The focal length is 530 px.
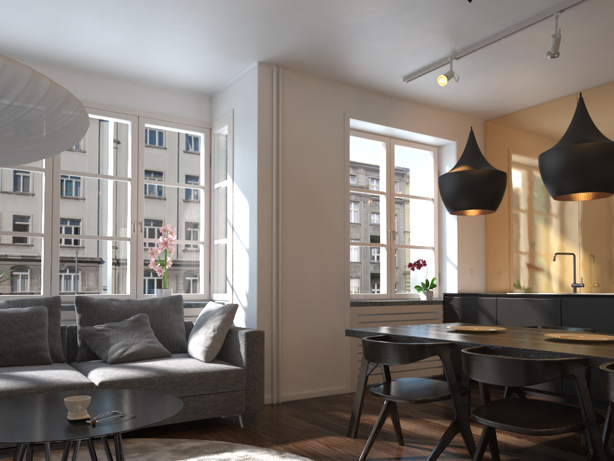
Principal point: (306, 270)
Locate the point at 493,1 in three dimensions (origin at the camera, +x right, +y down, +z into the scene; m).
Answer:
(1.20, -1.73, 3.42)

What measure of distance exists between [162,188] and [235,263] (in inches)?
2021

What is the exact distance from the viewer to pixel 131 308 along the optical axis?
159 inches

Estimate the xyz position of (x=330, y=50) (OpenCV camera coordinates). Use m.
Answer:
(0.18, -1.71, 4.14)

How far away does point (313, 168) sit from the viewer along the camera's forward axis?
463 cm

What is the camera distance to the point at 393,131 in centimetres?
527

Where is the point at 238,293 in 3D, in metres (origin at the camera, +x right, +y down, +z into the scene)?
(-0.59, 0.20, 4.56)

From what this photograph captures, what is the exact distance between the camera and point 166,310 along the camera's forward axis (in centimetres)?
417

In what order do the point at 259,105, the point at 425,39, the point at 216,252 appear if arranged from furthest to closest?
the point at 216,252 > the point at 259,105 > the point at 425,39

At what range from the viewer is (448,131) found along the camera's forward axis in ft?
18.3

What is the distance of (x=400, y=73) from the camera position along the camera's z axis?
458 centimetres

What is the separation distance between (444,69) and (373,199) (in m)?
56.2

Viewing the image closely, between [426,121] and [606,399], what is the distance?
3039mm

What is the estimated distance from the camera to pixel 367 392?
187 inches

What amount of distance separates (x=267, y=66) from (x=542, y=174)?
2554 mm

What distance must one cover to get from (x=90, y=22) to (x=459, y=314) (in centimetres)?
403

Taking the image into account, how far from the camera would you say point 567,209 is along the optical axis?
508 cm

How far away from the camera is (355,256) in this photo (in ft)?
193

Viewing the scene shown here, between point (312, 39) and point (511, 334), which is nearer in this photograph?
point (511, 334)

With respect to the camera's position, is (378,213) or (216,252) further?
(378,213)

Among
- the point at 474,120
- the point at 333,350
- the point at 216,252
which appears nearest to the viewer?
the point at 333,350

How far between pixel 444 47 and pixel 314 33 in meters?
1.03
